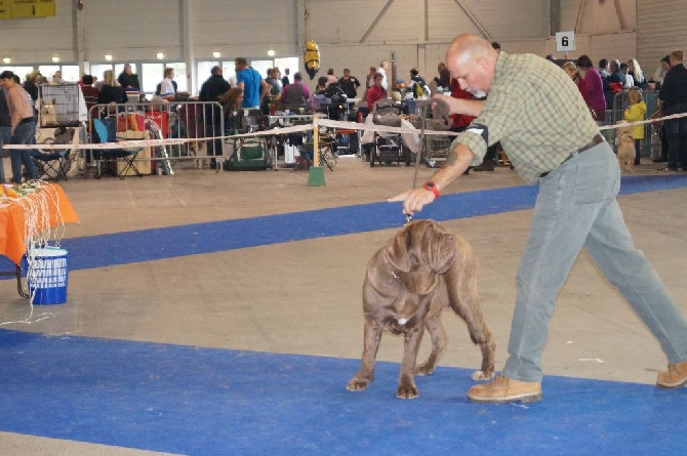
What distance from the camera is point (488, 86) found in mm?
4352

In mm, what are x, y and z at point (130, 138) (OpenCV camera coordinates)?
(-3465, -1453, 17016)

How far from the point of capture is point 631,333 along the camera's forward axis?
6000 mm

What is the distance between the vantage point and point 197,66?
3244 cm

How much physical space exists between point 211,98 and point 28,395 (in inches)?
557

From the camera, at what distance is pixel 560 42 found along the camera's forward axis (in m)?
20.8

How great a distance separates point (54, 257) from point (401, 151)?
1211 cm

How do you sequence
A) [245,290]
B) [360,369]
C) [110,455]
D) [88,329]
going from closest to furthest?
1. [110,455]
2. [360,369]
3. [88,329]
4. [245,290]

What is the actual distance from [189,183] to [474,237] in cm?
736

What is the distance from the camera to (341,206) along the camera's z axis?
1274 centimetres

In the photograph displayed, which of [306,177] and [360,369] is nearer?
[360,369]

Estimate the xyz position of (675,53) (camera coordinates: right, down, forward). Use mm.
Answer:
(4859, -2553, 15305)

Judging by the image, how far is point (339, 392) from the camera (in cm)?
478

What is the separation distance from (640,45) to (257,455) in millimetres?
23886

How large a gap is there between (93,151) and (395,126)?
5.05 meters

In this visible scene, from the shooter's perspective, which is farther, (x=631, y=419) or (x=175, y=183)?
(x=175, y=183)

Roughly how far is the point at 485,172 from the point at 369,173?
1925mm

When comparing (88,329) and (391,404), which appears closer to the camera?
(391,404)

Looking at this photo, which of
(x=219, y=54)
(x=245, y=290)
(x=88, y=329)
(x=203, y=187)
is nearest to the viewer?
(x=88, y=329)

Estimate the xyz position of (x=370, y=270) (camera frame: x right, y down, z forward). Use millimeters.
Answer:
(117, 182, 4512)

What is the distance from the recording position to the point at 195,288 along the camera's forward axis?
25.4 feet

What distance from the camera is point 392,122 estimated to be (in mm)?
17547

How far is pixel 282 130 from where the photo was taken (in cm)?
1478
